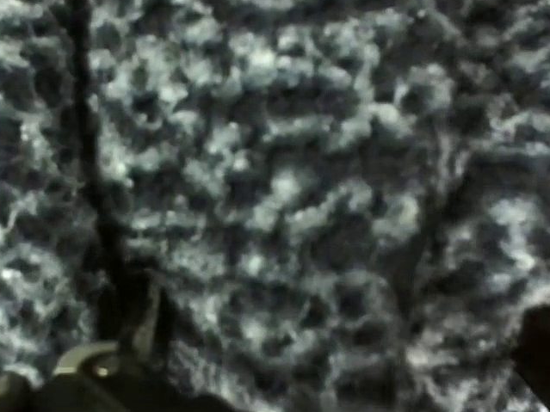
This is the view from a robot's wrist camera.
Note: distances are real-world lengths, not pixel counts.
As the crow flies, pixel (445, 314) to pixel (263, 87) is 5.9 centimeters.
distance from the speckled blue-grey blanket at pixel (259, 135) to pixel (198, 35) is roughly 2.2 centimeters
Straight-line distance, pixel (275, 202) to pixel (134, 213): 3.1 centimeters.
